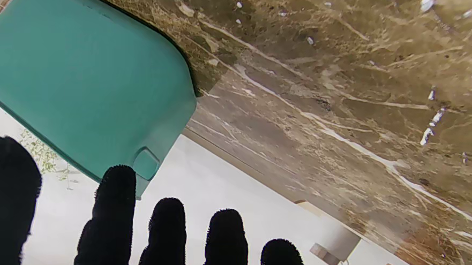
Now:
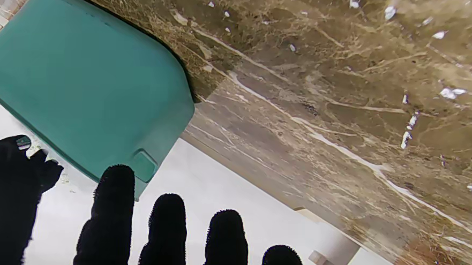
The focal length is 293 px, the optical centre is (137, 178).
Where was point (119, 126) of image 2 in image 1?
[121, 124]
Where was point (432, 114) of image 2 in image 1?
[460, 111]
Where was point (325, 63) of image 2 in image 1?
[346, 57]
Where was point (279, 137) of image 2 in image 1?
[286, 132]
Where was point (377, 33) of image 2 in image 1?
[409, 26]
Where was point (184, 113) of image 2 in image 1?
[186, 109]
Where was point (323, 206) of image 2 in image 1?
[327, 200]
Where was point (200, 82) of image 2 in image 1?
[203, 76]
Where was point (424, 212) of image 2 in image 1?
[437, 207]
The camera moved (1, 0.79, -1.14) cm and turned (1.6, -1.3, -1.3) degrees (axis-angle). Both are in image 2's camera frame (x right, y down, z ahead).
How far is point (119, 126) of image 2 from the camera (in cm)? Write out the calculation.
Same point in image 1: (121, 124)
Lens distortion: small
Corrected for the turn = (121, 124) rotated by (-1.6, 1.3, 1.3) degrees = (129, 132)
Parallax in x = 129 - 119 = 10 px
Pixels from centre = 129 - 137 = -8 px
Depth = (focal length * move right - pixels from centre * move ahead) / parallax = (293 * 1 - (-8) * (-1.14)) / 10 = (293 - 9.12) / 10 = 283.88 / 10 = 28.4 cm
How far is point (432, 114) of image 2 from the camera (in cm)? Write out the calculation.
Same point in image 1: (460, 111)
Lens distortion: too large to triangulate
Estimated depth: about 15.3 cm
